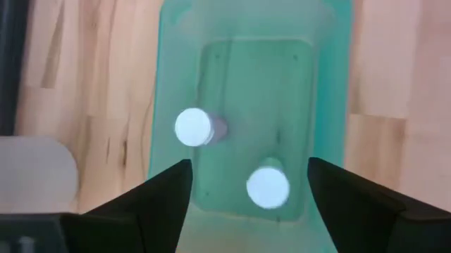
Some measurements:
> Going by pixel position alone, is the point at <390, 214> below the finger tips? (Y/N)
Y.
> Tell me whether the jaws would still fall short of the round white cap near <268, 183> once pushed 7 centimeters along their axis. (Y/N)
N.
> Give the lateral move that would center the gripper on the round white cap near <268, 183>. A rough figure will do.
Right 2 centimeters.
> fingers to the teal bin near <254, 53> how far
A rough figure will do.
14 centimeters.
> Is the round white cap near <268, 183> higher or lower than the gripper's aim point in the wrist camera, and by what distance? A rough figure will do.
Down 3 centimeters.
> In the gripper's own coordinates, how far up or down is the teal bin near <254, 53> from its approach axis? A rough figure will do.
Up 5 centimeters.
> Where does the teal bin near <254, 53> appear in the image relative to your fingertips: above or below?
Above.
